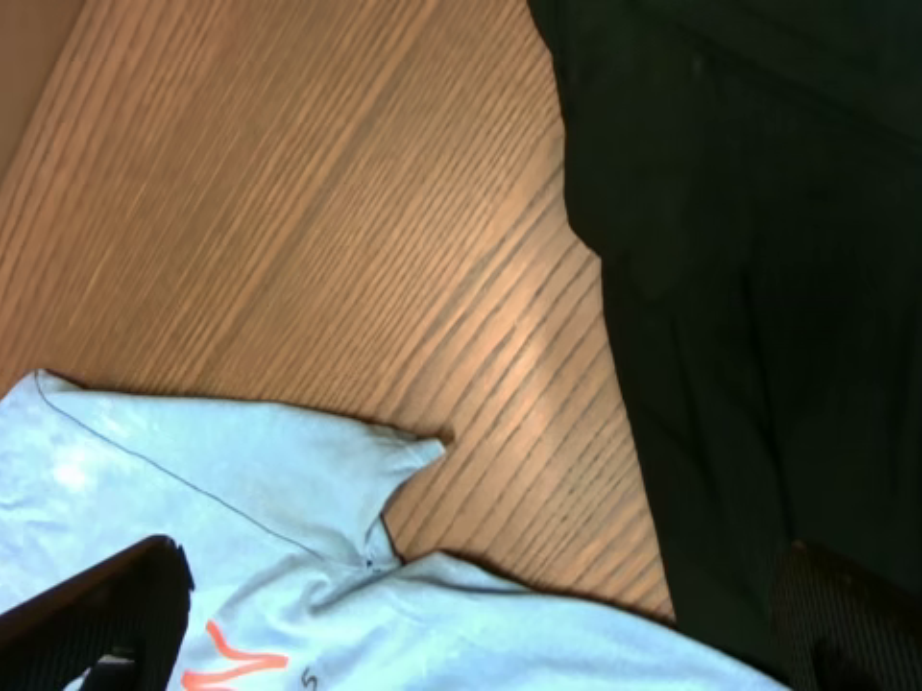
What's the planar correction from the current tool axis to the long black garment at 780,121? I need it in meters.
Right 0.120m, up 0.049m.
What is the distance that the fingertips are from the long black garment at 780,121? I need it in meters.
0.231m.
